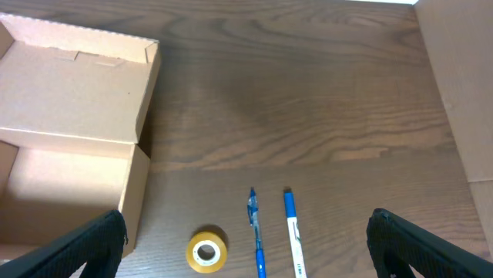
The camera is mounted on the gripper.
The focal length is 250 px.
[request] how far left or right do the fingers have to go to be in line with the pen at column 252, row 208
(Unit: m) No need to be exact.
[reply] Centering the tool tip on the pen at column 252, row 208 calls for a sideways translation of 0.01 metres right.
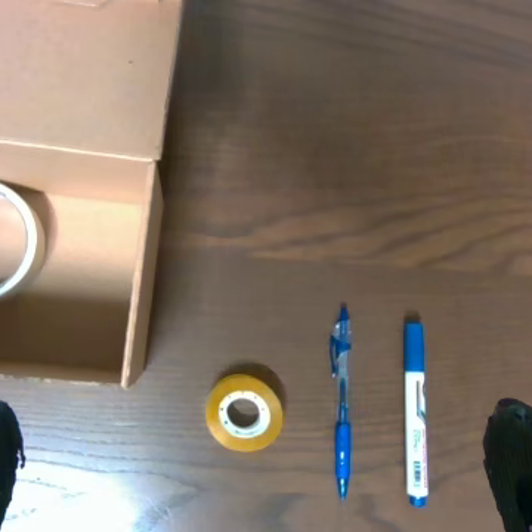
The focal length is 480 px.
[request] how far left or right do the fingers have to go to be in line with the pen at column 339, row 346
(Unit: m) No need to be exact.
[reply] Centering the tool tip on the pen at column 339, row 346 calls for a sideways translation of 0.07 metres right.
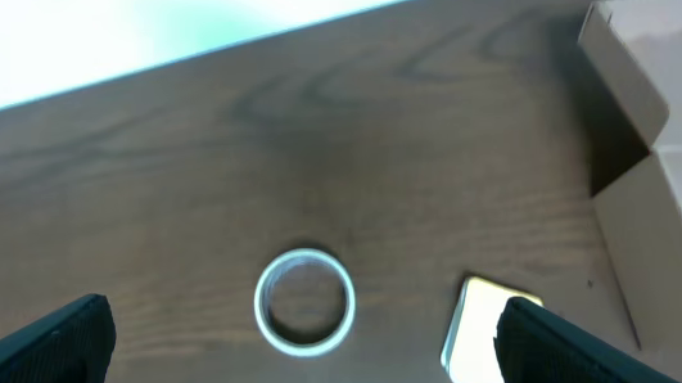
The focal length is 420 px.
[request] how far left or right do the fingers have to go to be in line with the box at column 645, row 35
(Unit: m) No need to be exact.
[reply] Centering the tool tip on the box at column 645, row 35 calls for a sideways translation of 0.31 metres right.
